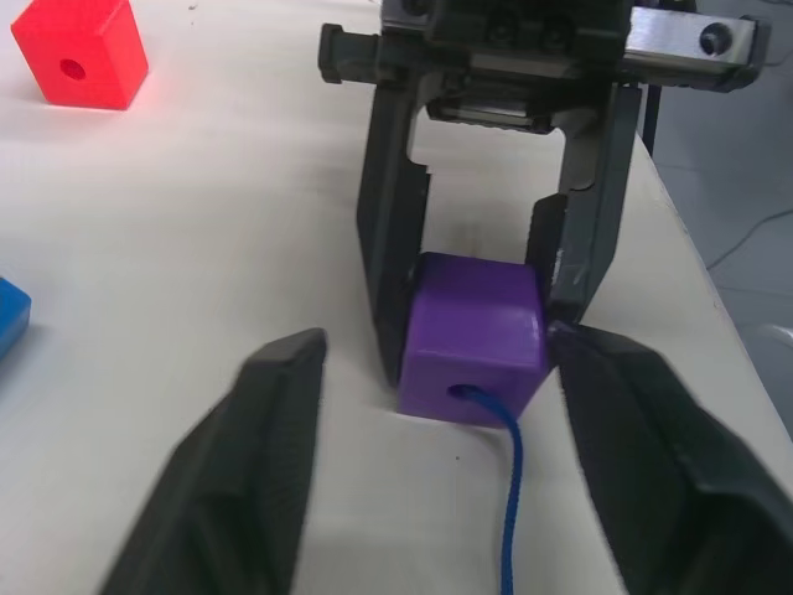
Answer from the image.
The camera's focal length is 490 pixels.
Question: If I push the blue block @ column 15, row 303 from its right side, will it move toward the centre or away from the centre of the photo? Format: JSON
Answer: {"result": "away from the centre"}

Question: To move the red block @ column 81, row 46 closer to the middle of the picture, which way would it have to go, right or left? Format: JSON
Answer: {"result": "right"}

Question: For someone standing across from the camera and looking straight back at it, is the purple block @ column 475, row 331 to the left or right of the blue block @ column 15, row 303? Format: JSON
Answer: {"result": "left"}

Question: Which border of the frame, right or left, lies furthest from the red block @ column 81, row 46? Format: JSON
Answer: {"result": "right"}

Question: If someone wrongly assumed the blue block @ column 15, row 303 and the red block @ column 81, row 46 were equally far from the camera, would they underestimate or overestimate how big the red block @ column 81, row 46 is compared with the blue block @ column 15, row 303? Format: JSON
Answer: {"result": "underestimate"}

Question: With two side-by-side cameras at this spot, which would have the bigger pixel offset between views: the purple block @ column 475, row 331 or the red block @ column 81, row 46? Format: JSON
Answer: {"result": "the purple block"}

